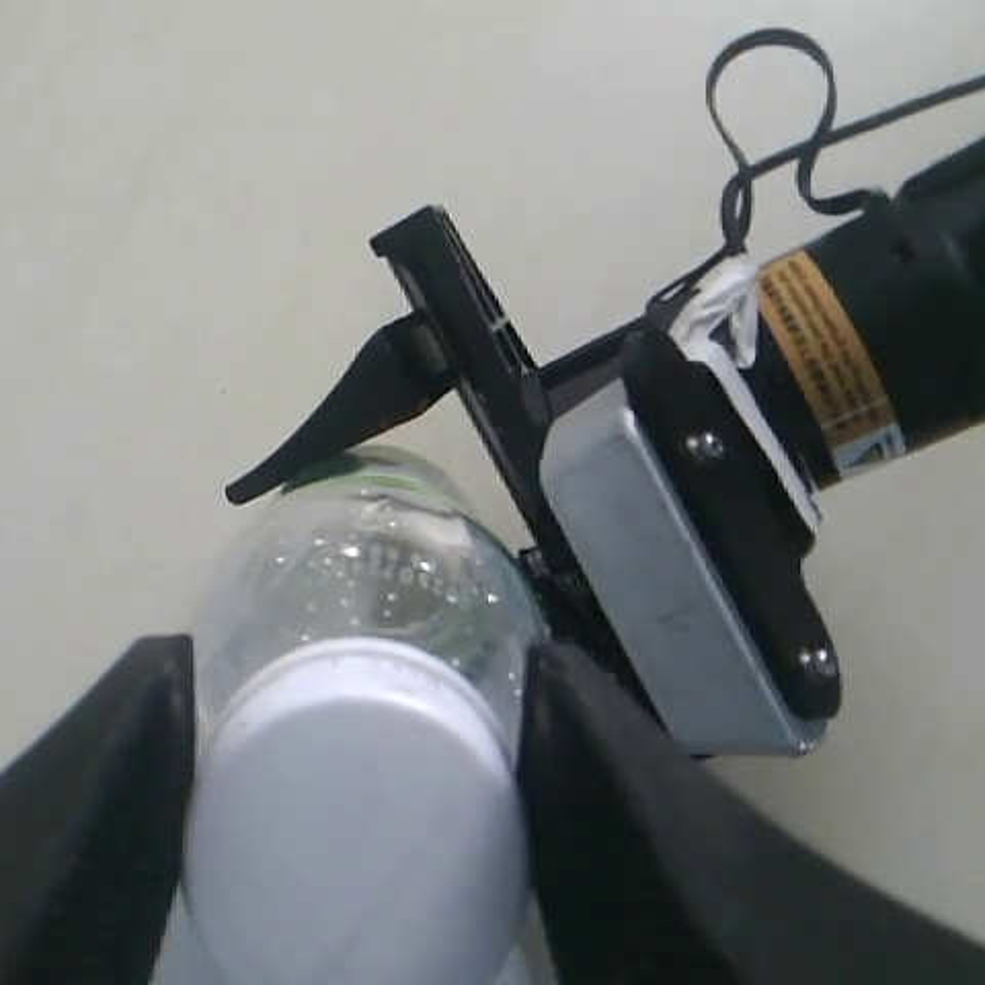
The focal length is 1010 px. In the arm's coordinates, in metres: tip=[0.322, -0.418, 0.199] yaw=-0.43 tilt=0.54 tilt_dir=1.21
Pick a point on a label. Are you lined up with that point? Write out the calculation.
Label: at (815, 333)
Spot straight below the gripper: (390, 664)
Error right in the image ≈ 0.101 m
Error up in the image ≈ 0.079 m
Image right, in the arm's axes = (cos(yaw), sin(yaw)) = (cos(-0.43), sin(-0.43)) = (0.909, -0.417)
Image up, in the arm's axes = (-sin(yaw), cos(yaw)) = (0.417, 0.909)
Move = error right × image right + error up × image up = 0.101 × (0.909, -0.417) + 0.079 × (0.417, 0.909) = (0.125, 0.030) m
New position = tip + move = (0.322, -0.418) + (0.125, 0.030) = (0.447, -0.388) m
Length of the move = √(0.125² + 0.030²) = 0.129 m
Lined up (within 0.02 m)? 0.129 ≥ 0.02, so no
